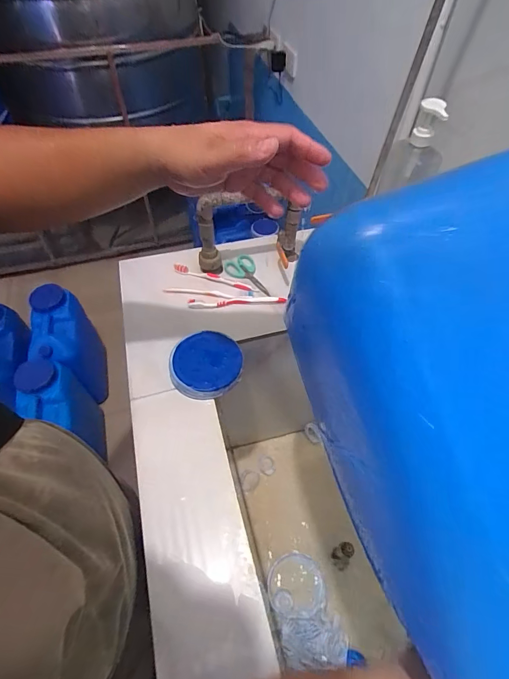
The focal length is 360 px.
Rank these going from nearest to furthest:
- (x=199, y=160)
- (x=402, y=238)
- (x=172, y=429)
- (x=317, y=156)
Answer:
(x=402, y=238), (x=199, y=160), (x=317, y=156), (x=172, y=429)

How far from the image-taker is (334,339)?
28.7cm

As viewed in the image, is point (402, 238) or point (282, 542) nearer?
point (402, 238)

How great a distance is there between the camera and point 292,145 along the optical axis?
1.126ft

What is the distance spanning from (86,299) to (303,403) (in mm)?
1377

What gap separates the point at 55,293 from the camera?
52.31 inches

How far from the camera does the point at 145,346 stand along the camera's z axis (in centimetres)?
63.8

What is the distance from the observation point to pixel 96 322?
172.8 cm

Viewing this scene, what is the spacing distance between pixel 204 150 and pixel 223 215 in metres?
1.338

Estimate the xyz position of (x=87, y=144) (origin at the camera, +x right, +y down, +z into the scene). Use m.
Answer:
(-0.161, -0.188, 0.348)

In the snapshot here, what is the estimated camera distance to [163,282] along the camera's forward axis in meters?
0.725

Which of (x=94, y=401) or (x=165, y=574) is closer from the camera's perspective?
(x=165, y=574)

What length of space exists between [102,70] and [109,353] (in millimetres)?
1171

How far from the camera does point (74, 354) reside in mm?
1273

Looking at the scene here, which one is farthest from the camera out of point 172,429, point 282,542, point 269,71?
point 269,71

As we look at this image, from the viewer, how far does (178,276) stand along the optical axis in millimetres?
731

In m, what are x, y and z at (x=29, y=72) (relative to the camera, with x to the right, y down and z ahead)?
(-0.935, -1.109, 1.498)

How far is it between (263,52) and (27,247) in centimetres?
151.8

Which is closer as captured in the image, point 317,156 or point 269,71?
point 317,156

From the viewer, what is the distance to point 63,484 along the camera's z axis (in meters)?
0.342

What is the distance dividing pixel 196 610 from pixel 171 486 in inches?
5.63

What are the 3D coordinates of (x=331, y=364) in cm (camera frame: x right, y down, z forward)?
(6.6, 2.1, 30.7)

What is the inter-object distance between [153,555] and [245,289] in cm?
46.5
